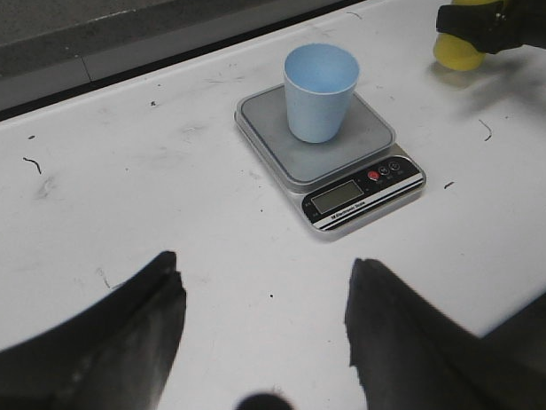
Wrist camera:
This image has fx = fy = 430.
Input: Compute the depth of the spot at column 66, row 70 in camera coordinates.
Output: In this image, the depth of the spot at column 66, row 70 is roughly 53.6 centimetres.
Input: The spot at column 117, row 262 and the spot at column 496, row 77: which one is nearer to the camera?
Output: Between the spot at column 117, row 262 and the spot at column 496, row 77, the one closer to the camera is the spot at column 117, row 262.
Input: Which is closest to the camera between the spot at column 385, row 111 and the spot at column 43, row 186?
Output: Looking at the spot at column 385, row 111 and the spot at column 43, row 186, what sits nearer the lens is the spot at column 43, row 186.
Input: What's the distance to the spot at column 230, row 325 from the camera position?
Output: The distance between the lens and the spot at column 230, row 325 is 39.8 centimetres.
